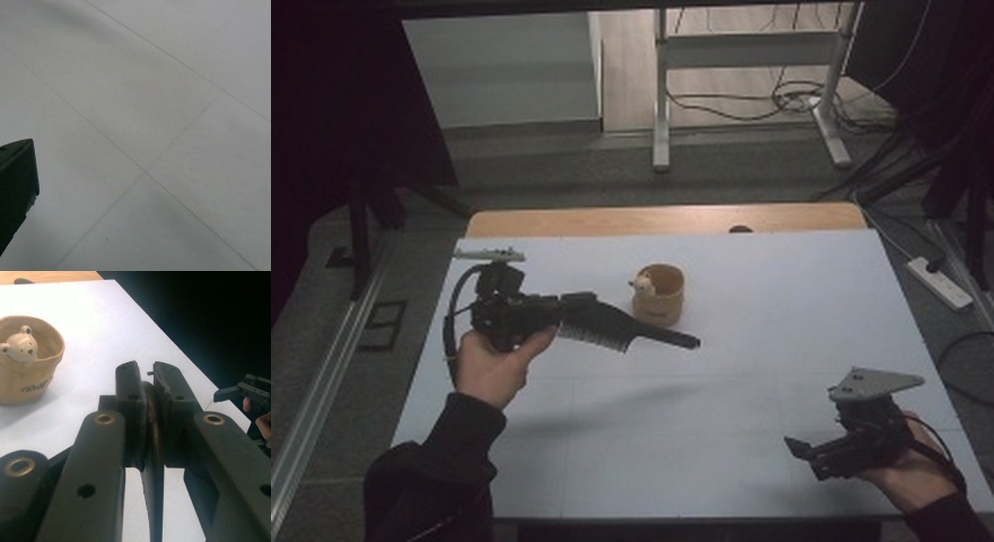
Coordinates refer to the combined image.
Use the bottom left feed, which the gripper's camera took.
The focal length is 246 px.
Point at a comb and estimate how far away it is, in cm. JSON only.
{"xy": [151, 445], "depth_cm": 9.3}
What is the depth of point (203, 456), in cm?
7.2
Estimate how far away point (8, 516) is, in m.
0.049
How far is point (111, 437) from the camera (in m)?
0.074
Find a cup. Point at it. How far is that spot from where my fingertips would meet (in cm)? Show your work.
Where the fingertips would meet: pixel (139, 396), depth ≈ 10.8 cm
Cup: pixel (20, 365), depth ≈ 24.2 cm
Ahead = object depth − fingertip depth = 24.2 − 10.8 = 13.4 cm
Right of the fingertips ≈ -11.2 cm
Down from the fingertips ≈ -3.6 cm
Distance = √(ahead² + right² + down²) = √(13.4² + (-11.2)² + (-3.6)²) = 17.8 cm
